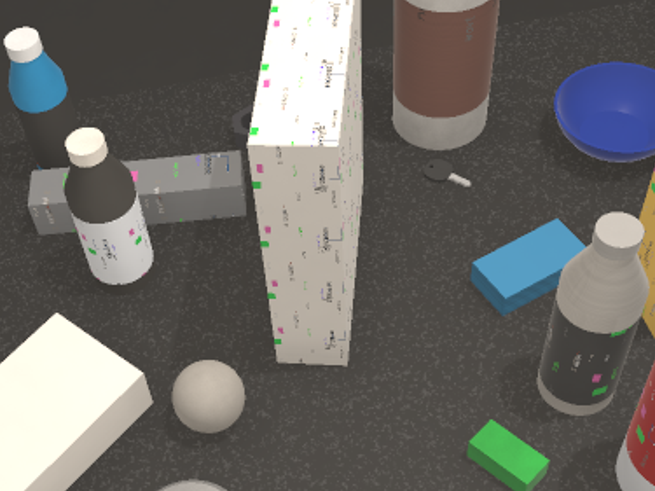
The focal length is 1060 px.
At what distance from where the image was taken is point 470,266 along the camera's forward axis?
3.007 feet

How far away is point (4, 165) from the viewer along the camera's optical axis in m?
1.02

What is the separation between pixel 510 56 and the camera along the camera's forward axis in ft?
3.56

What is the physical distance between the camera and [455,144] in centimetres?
100.3

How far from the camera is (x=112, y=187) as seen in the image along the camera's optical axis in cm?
82.6

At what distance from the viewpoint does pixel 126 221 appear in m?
0.85

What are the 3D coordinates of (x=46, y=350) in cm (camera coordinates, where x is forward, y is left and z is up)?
(82.2, 22.4, -8.3)

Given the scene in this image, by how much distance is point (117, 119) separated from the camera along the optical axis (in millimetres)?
1054

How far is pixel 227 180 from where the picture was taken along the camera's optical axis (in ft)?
3.07

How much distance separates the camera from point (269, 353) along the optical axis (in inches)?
34.10
